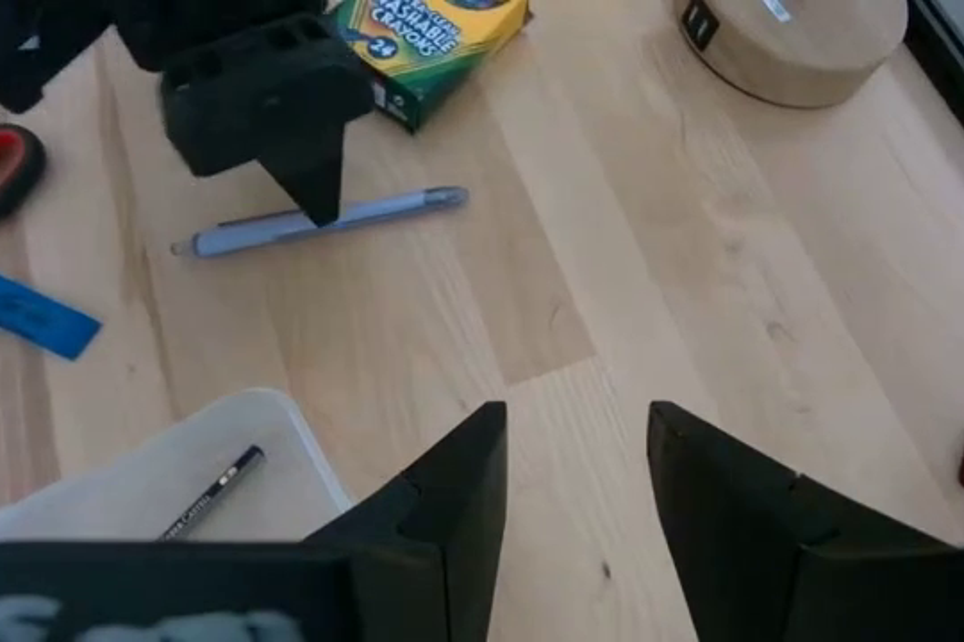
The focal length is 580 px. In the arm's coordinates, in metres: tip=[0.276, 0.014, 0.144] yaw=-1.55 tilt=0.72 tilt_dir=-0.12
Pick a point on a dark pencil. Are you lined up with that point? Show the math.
Dark pencil: at (245, 462)
Where the gripper would land if it went straight down: (503, 487)
Error right in the picture ~ -0.108 m
Error up in the picture ~ 0.007 m
Picture right, in the arm's axes = (cos(yaw), sin(yaw)) = (cos(-1.55), sin(-1.55)) = (0.021, -1.000)
Picture up, in the arm's axes = (-sin(yaw), cos(yaw)) = (1.000, 0.021)
Move = error right * picture right + error up * picture up = -0.108 * (0.021, -1.000) + 0.007 * (1.000, 0.021) = (0.005, 0.108) m
New position = tip + move = (0.276, 0.014) + (0.005, 0.108) = (0.281, 0.122) m
Length of the move = sqrt(0.005**2 + 0.108**2) = 0.108 m
Lined up (within 0.02 m)? 0.108 >= 0.02, so no
